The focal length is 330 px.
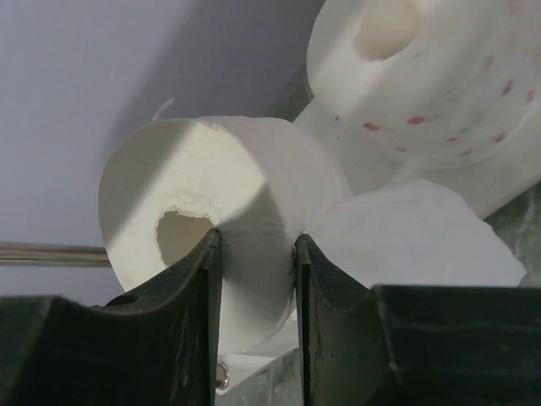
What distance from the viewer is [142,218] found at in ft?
0.504

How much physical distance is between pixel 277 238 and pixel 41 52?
1.175 feet

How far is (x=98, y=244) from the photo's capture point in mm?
584

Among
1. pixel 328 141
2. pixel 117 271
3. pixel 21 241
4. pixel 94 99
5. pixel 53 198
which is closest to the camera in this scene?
pixel 117 271

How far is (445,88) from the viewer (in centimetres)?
16.9

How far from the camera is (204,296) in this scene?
0.300 ft

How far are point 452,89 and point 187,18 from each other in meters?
0.320

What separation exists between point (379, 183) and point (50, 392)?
283 mm

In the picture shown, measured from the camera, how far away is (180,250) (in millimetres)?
164

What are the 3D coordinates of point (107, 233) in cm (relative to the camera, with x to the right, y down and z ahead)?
(-8.4, 1.6, 16.5)

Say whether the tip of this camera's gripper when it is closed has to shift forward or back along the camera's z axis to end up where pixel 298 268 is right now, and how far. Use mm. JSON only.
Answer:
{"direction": "back", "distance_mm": 28}

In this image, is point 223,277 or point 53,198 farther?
point 53,198

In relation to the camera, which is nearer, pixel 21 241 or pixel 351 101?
pixel 351 101

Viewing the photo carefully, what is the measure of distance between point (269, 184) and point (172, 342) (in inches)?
3.00

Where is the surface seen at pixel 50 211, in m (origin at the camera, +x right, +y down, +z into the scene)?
(-0.335, 0.015, 0.487)

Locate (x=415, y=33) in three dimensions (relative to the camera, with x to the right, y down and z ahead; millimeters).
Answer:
(71, -85, 168)

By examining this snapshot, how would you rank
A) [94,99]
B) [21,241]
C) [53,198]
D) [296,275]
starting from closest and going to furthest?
[296,275]
[94,99]
[53,198]
[21,241]

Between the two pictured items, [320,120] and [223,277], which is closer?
[223,277]

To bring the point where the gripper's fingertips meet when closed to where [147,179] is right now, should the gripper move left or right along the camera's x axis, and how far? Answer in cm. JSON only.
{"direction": "left", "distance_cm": 5.4}

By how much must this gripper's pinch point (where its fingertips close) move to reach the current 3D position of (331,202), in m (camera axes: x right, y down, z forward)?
(0.031, -0.016, 0.021)

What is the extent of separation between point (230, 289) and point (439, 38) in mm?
154

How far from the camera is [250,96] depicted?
1.592ft

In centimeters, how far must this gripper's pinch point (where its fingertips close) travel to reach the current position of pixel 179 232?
4.7

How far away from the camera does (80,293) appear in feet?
2.173

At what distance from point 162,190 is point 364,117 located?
4.75 inches

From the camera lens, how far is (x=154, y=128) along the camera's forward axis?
5.46 inches

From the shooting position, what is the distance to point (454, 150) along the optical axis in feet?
0.711
